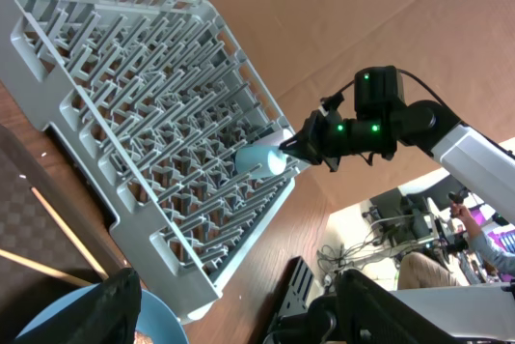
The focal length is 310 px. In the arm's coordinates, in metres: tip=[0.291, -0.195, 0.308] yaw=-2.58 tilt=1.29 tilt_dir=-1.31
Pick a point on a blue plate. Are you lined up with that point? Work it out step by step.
Blue plate: at (158, 324)
Spot straight below the gripper: below the picture
Gap right in the picture ≈ 0.151 m
Gap up in the picture ≈ 0.068 m
Picture right, in the arm's axes = (cos(yaw), sin(yaw)) = (cos(-2.58), sin(-2.58)) = (-0.846, -0.533)
Picture up, in the arm's axes = (-sin(yaw), cos(yaw)) = (0.533, -0.846)
Move = gap right × picture right + gap up × picture up = 0.151 × (-0.846, -0.533) + 0.068 × (0.533, -0.846) = (-0.092, -0.138) m
Target = tip + move = (0.291, -0.195) + (-0.092, -0.138) = (0.199, -0.333) m
Distance to move = √((-0.092)² + (-0.138)²) = 0.166 m
Lined up (within 0.02 m)? 0.166 ≥ 0.02, so no
